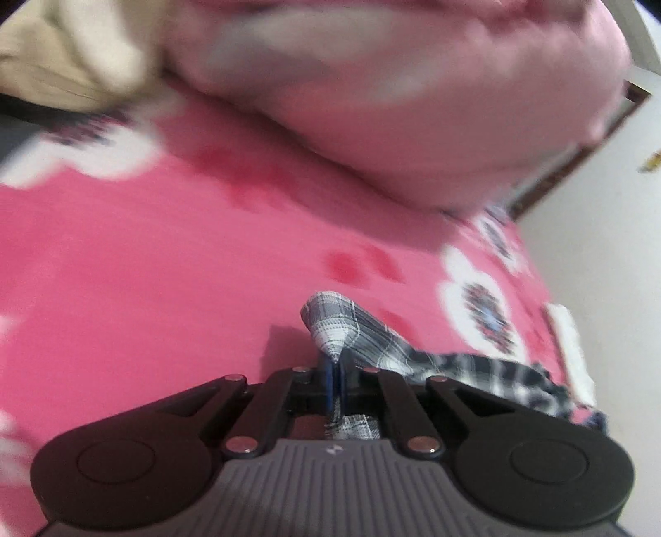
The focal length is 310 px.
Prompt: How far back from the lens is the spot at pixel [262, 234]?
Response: 0.255 m

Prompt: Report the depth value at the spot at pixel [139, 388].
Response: 0.129 m

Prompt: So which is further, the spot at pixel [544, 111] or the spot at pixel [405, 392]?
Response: the spot at pixel [544, 111]

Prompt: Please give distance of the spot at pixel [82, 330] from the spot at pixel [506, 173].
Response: 0.471 m

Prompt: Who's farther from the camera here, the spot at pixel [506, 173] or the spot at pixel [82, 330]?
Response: the spot at pixel [506, 173]

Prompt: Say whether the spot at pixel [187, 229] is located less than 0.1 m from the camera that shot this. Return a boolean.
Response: false

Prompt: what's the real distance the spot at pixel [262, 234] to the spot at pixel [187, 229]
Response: 0.067 m

